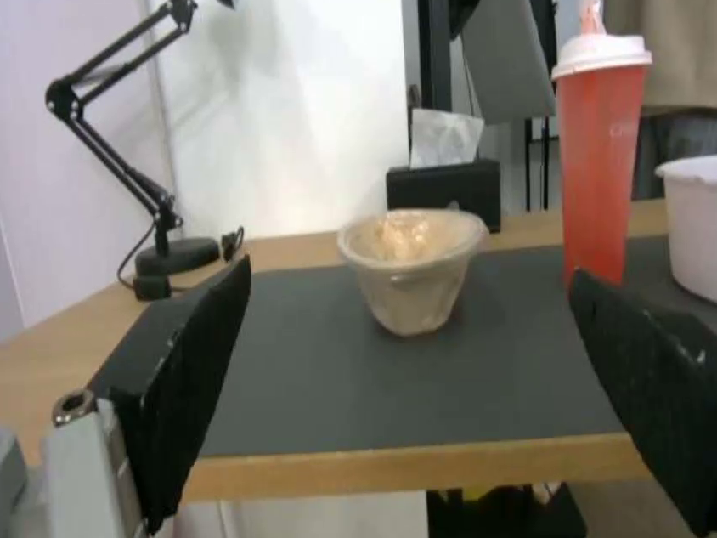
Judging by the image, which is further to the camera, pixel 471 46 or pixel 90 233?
pixel 471 46

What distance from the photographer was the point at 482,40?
1850 mm

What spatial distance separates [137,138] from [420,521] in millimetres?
972

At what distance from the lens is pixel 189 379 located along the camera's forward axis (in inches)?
3.75

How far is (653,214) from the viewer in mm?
712

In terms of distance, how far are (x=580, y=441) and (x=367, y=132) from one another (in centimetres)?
71.2

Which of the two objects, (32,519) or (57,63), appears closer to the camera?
(32,519)

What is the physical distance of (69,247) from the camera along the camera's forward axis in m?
1.00

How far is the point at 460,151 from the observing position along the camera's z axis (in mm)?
735

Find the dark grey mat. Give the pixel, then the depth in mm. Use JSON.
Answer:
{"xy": [410, 375], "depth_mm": 333}

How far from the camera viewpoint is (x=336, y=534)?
1.09 m

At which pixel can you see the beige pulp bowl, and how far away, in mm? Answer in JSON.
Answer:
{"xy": [410, 269], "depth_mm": 333}

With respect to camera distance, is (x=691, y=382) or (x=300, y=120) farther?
(x=300, y=120)

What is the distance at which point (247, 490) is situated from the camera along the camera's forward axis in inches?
11.01

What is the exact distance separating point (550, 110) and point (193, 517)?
5.637ft

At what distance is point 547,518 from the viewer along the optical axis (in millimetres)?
1098

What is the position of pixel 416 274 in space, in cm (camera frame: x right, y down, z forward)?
(4.9, 0.3, 33.7)

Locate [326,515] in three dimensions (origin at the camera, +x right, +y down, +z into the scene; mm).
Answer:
(-83, 495, 1087)

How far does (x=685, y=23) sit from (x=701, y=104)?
0.526 feet
